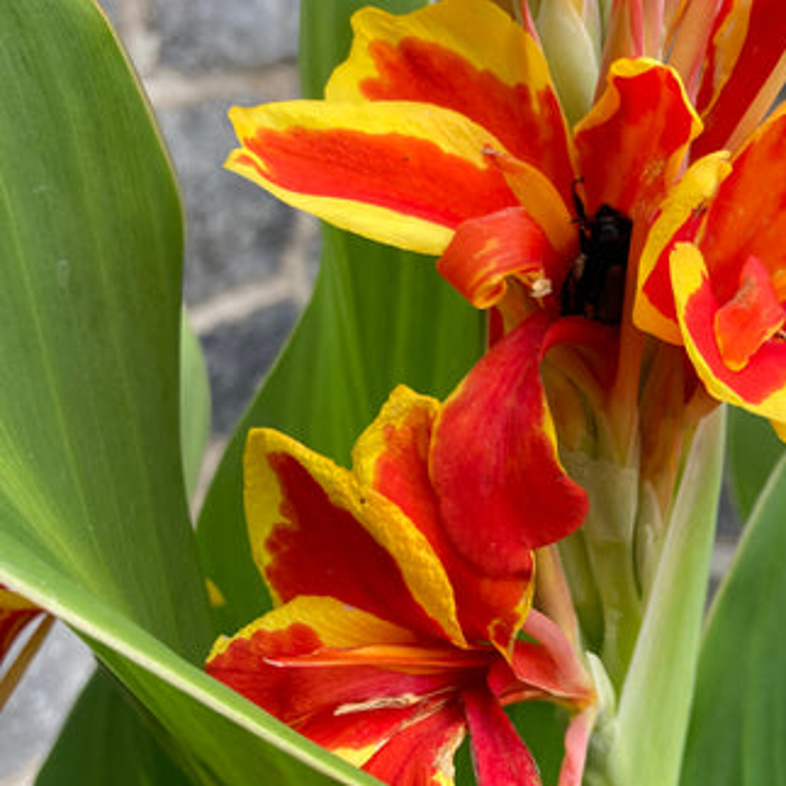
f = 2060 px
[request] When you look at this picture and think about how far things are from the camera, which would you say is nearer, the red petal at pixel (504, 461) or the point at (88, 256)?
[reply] red petal at pixel (504, 461)
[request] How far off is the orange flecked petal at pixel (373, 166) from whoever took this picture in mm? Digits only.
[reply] 498
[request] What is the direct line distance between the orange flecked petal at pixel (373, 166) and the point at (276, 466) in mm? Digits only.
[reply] 83
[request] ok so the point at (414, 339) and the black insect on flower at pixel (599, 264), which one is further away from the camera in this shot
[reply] point at (414, 339)
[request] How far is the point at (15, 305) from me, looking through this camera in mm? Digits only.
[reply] 533
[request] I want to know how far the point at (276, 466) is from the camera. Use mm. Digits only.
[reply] 528
